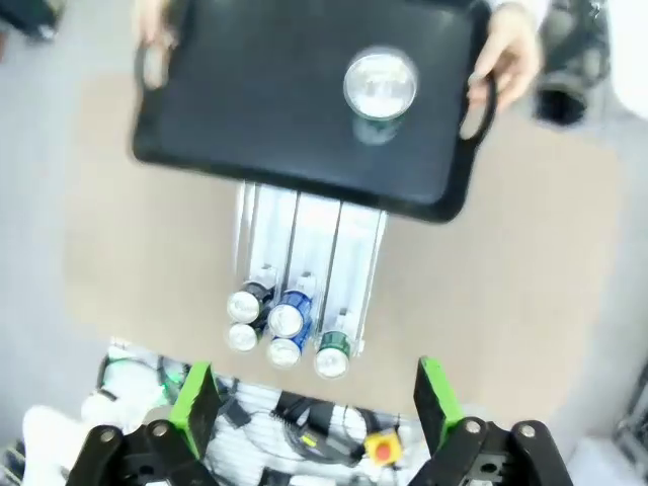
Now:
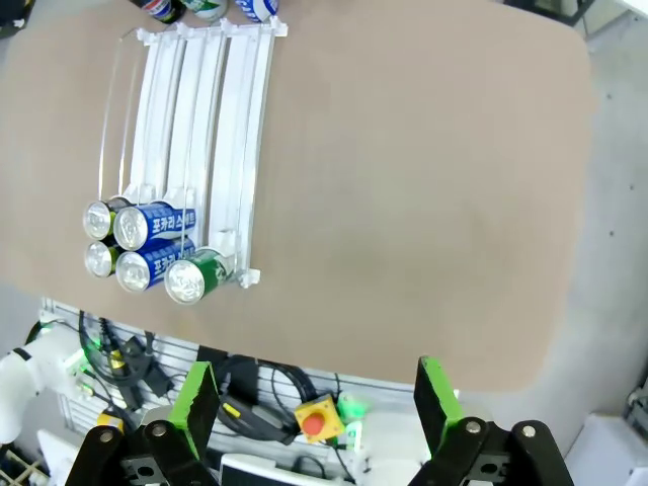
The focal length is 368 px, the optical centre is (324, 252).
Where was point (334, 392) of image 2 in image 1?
[394, 425]
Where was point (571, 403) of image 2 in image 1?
[568, 428]
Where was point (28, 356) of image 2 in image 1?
[115, 398]
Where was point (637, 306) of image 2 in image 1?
[631, 344]
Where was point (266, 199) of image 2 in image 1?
[376, 289]
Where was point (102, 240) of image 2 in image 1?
[247, 323]
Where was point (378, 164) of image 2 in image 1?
[464, 268]
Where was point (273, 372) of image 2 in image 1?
[345, 410]
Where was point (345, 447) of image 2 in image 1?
[400, 468]
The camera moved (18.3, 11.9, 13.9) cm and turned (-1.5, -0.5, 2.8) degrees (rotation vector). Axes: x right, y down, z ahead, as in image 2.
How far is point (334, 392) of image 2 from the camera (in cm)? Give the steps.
Match in image 1: (394, 425)
Lens distortion: too large to triangulate
Estimated depth ≈ 71.2 cm
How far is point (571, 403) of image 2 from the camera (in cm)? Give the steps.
Match in image 1: (568, 428)
Lens distortion: too large to triangulate
Estimated depth ≈ 143.9 cm
